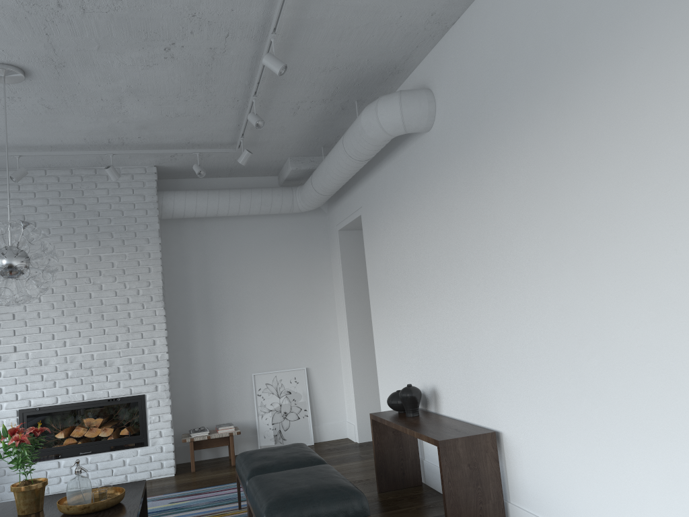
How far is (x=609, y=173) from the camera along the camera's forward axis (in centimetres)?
261

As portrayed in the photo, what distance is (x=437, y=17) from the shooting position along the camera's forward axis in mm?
3794

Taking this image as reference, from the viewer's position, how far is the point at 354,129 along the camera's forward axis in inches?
183

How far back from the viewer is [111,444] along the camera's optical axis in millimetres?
5908

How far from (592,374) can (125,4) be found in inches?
123

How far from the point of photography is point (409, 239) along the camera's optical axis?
4883 mm

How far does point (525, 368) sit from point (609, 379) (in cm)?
68

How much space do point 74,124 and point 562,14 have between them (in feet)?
12.9

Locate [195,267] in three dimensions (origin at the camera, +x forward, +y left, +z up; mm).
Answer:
(6924, 1729, -105)

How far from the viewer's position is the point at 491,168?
11.7ft

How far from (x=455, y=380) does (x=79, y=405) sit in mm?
3824

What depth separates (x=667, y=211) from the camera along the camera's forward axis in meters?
2.32

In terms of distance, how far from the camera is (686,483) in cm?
232

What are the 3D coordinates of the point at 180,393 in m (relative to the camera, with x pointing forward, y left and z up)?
(6.70, 1.84, -1.52)

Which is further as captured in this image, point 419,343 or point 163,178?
point 163,178

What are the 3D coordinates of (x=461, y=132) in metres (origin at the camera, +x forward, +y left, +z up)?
(3.89, -0.77, 0.82)

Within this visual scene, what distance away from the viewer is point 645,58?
237cm

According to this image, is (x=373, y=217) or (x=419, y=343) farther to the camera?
(x=373, y=217)

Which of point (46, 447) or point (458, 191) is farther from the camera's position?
point (46, 447)

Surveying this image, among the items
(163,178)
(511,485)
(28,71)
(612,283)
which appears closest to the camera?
(612,283)

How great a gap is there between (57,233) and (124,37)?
3041 millimetres

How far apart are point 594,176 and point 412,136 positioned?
214 cm

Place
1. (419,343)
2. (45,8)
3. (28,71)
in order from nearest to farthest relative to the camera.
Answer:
(45,8) < (28,71) < (419,343)
